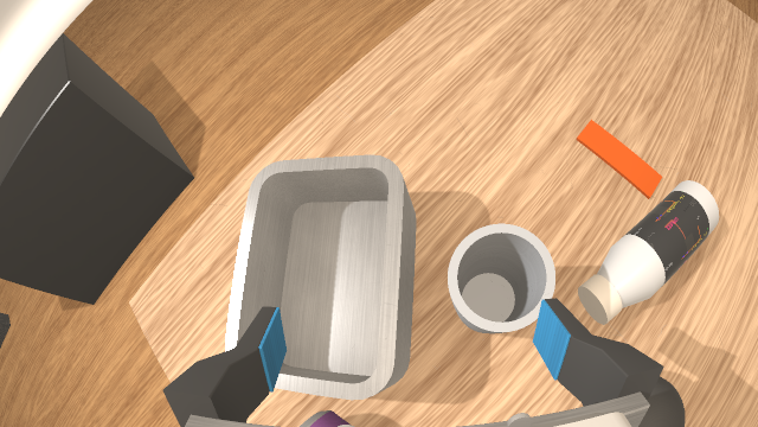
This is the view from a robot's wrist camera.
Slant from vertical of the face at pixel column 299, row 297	90°
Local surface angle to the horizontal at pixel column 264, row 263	90°
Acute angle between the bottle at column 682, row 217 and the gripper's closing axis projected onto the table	29°
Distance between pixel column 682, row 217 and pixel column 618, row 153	8.2 cm
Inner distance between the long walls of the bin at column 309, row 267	8.6 cm
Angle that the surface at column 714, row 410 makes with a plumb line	90°
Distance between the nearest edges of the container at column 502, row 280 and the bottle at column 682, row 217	3.5 cm
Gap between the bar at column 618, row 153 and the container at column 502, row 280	12.1 cm
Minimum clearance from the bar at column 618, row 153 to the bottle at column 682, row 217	1.3 cm
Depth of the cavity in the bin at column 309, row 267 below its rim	5.2 cm
